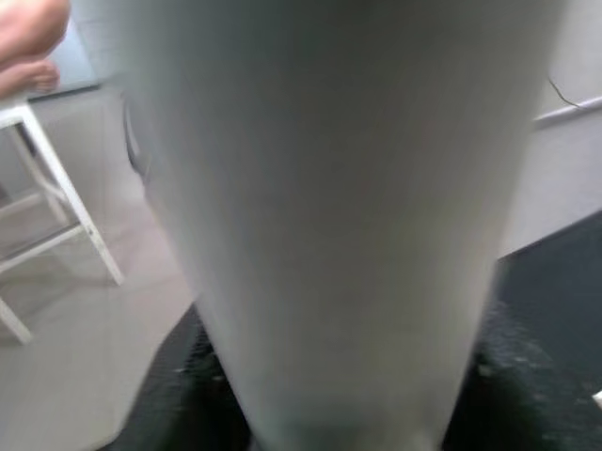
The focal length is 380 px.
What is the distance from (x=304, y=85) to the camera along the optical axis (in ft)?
0.225

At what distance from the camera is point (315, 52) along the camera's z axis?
6.9 centimetres

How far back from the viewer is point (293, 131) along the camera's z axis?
2.60 inches

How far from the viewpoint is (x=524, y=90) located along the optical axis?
63 millimetres

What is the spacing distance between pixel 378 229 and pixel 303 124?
22 millimetres

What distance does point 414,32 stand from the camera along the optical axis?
65 mm

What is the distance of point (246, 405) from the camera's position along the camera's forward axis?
0.215 ft

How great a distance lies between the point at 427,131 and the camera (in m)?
0.066

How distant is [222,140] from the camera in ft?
0.215

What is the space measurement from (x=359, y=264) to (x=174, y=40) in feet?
0.169

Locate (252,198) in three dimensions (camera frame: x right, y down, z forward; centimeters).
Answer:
(-0.9, -0.4, 6.4)

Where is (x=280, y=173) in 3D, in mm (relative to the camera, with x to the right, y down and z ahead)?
(-4, -8, 63)

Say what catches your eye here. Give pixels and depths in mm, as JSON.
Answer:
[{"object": "leg", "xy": [328, 216], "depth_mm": 62}]

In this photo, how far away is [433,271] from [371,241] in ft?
0.036
